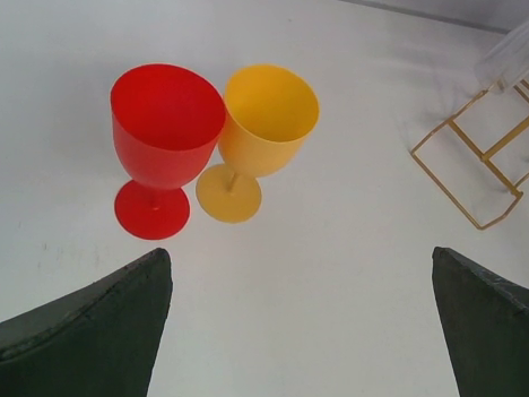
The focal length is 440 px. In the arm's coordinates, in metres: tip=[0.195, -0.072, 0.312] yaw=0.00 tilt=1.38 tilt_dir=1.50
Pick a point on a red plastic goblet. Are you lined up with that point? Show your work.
Red plastic goblet: pixel (170, 113)
Spot straight below the gripper: (186, 372)
Error right in the picture: about -0.052 m
Error up in the picture: about 0.189 m
Picture right, in the arm's axes = (cos(yaw), sin(yaw)) = (cos(0.00), sin(0.00)) = (1.000, 0.000)
Picture up, in the arm's axes = (-sin(yaw), cos(yaw)) = (0.000, 1.000)
Move = error right * picture right + error up * picture up = -0.052 * (1.000, 0.000) + 0.189 * (0.000, 1.000) = (-0.052, 0.189) m
Goal = tip + move = (0.195, -0.072) + (-0.052, 0.189) = (0.143, 0.117) m
Distance to move = sqrt((-0.052)^2 + 0.189^2) = 0.196 m
Lined up (within 0.02 m)? 0.196 >= 0.02, so no
